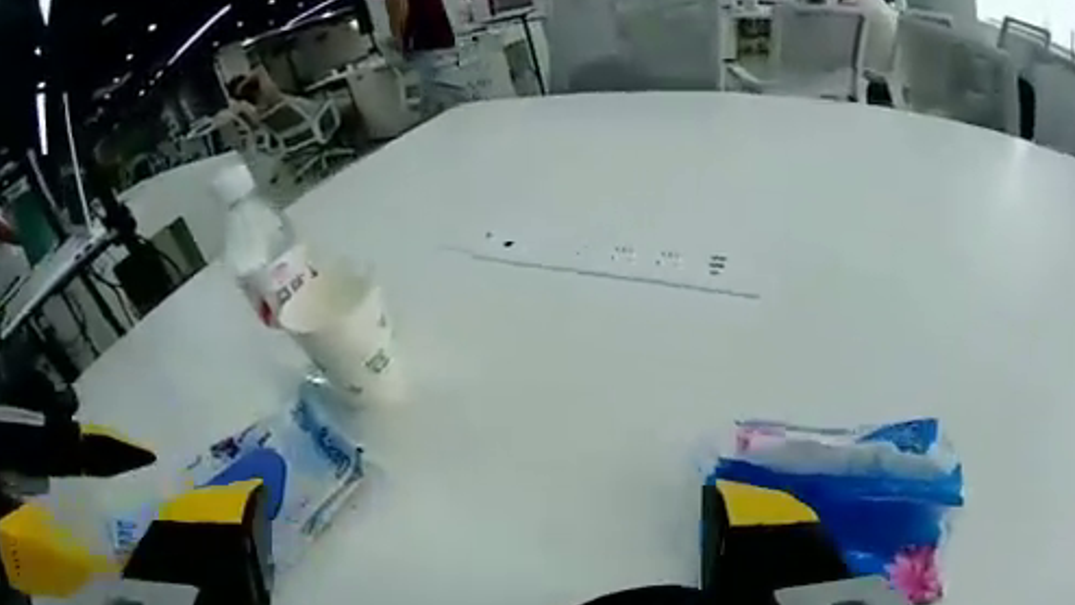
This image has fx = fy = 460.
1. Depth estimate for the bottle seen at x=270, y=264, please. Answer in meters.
0.300
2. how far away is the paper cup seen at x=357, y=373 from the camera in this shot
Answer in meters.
0.300
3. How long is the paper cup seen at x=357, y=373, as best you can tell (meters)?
0.107
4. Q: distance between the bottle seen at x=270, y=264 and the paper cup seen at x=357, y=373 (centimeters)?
9.8
